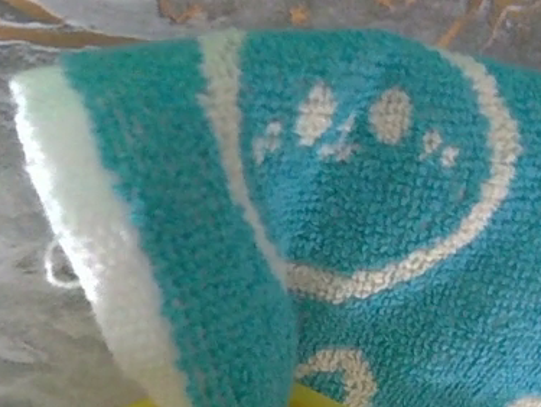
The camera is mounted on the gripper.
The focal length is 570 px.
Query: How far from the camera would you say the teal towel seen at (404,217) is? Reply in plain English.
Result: The depth of the teal towel seen at (404,217) is 8.4 cm.
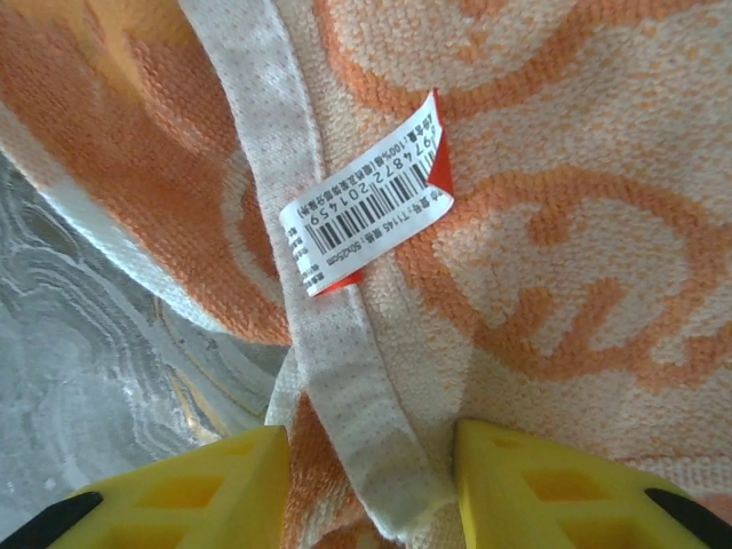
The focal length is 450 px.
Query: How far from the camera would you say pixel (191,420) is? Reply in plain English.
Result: The depth of pixel (191,420) is 9.9 cm.
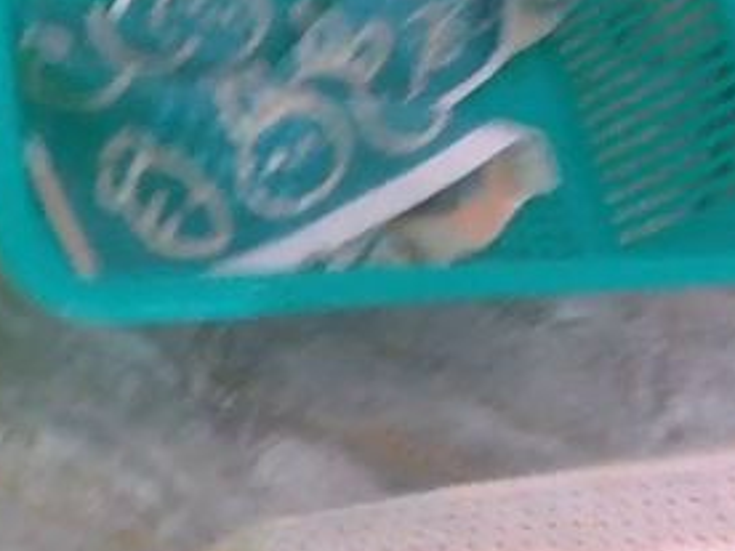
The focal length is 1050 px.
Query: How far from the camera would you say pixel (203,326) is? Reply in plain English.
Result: The depth of pixel (203,326) is 42.6 cm.
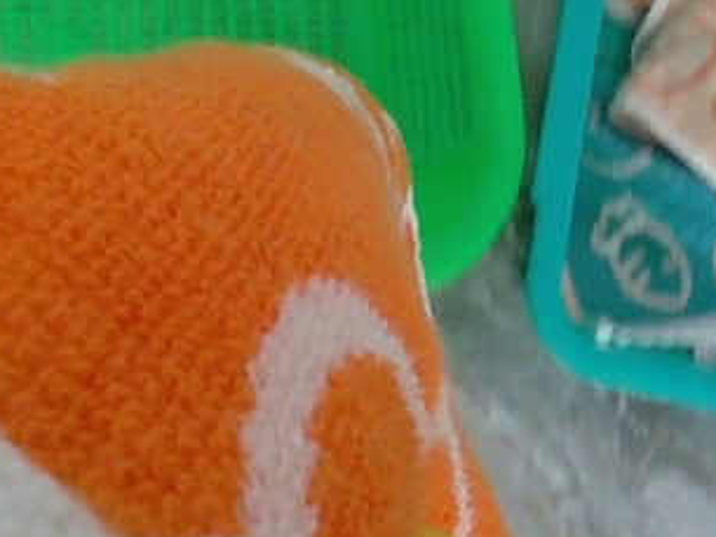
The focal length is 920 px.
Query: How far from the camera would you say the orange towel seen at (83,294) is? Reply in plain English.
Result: The depth of the orange towel seen at (83,294) is 5.3 cm.
